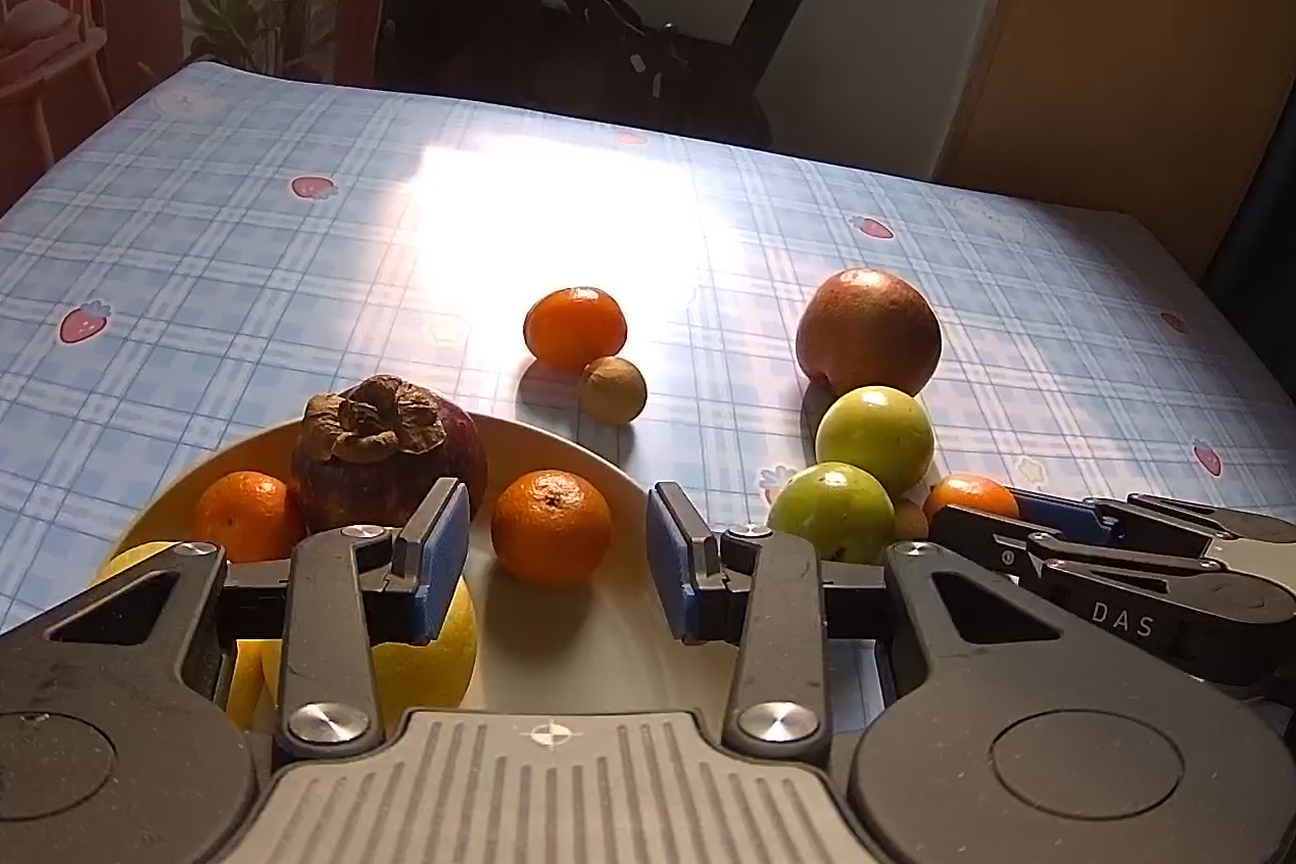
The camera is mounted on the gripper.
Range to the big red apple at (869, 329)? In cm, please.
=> 29.8
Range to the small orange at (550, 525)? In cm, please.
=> 22.2
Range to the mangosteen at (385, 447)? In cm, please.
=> 20.6
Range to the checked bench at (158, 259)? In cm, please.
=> 35.1
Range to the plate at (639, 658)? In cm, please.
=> 22.2
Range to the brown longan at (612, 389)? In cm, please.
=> 29.1
